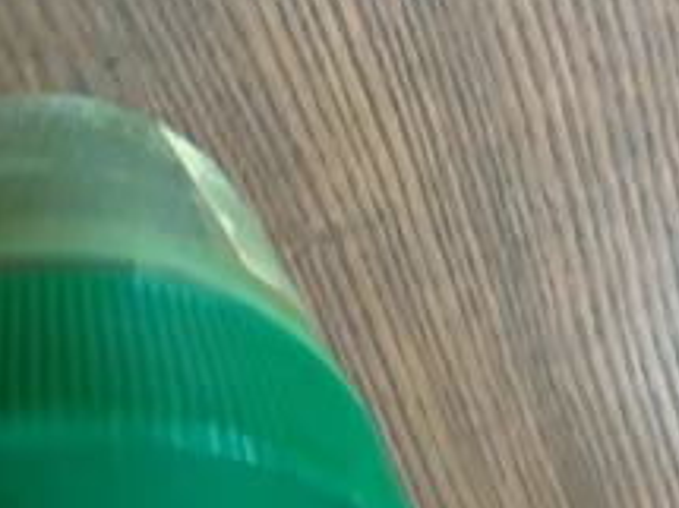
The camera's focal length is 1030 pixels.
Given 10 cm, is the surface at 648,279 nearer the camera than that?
No.
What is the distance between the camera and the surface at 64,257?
Approximately 8.5 cm.
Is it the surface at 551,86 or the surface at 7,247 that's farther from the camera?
The surface at 551,86.
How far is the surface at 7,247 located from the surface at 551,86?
Approximately 10.0 cm.
